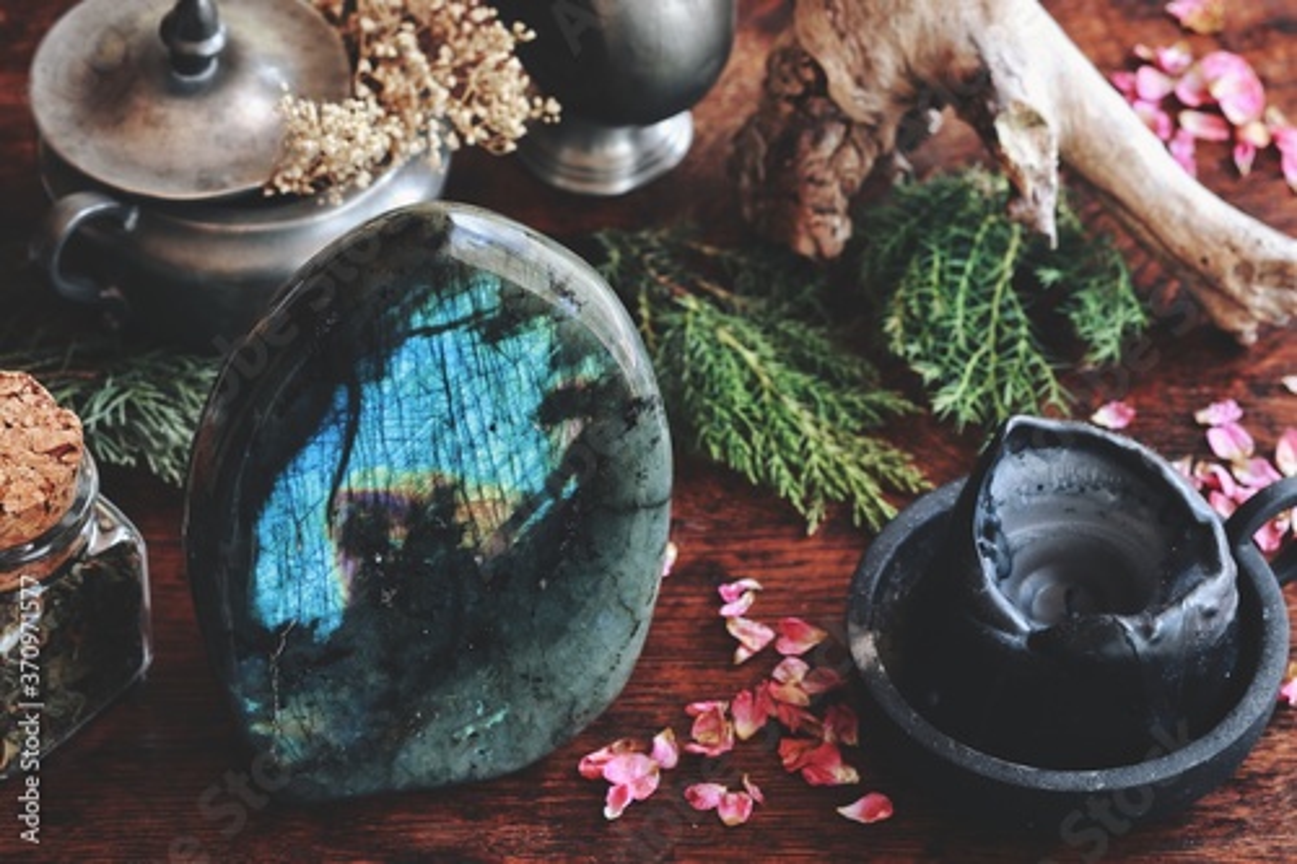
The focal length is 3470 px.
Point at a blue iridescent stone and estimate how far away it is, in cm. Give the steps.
Position in the image: (429, 509)
Opposite edges: (356, 795), (491, 214)
Span in the image = √((491 − 356)² + (795 − 214)²) = 596 px
Physical span ≈ 12.2 cm
Depth = focal length × physical span / span in the image = 3470 × 12.2 / 596 = 71.0 cm
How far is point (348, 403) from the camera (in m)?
0.69
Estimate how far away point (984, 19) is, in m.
0.81
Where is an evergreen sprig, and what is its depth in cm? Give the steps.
Position in the image: (761, 372)
Opposite edges: (629, 232), (893, 515)
Span in the image = √((893 − 629)² + (515 − 232)²) = 387 px
Physical span ≈ 9.2 cm
Depth = focal length × physical span / span in the image = 3470 × 9.2 / 387 = 82.5 cm
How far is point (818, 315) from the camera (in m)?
0.85
